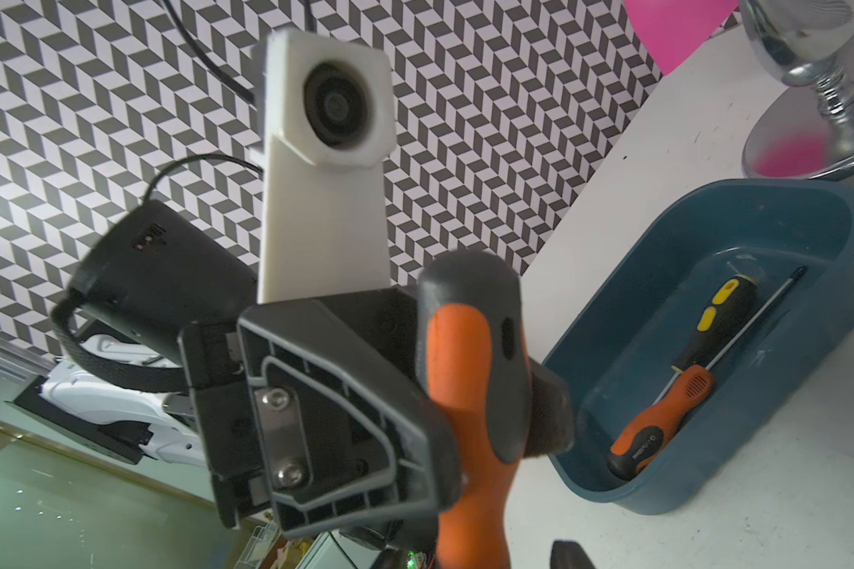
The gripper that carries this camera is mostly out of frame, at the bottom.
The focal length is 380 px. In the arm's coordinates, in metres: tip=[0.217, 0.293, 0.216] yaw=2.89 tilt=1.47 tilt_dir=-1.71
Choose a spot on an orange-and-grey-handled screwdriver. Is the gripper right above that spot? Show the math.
Orange-and-grey-handled screwdriver: pixel (648, 433)
Where the gripper would land: (472, 558)
Error right in the image: about 0.000 m
Error up in the image: about 0.147 m
Image right, in the arm's axes = (cos(yaw), sin(yaw)) = (cos(2.89), sin(2.89)) = (-0.969, 0.249)
Image up, in the arm's axes = (-sin(yaw), cos(yaw)) = (-0.249, -0.969)
Move = error right * image right + error up * image up = 0.000 * (-0.969, 0.249) + 0.147 * (-0.249, -0.969) = (-0.037, -0.142) m
Goal = tip + move = (0.217, 0.293) + (-0.037, -0.142) = (0.180, 0.151) m
Distance to move = sqrt((-0.037)^2 + (-0.142)^2) = 0.147 m
Lined up (within 0.02 m)? 0.147 >= 0.02, so no
